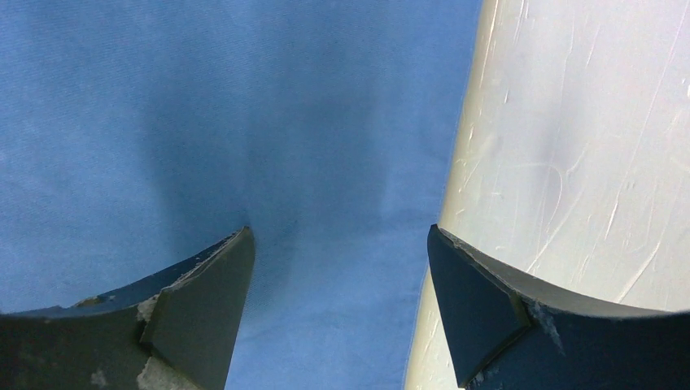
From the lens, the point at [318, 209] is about 170mm away.
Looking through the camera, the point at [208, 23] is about 125mm away.
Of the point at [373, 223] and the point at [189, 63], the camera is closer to the point at [189, 63].
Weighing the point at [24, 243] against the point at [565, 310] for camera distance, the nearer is the point at [565, 310].
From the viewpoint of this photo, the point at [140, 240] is 131mm away.
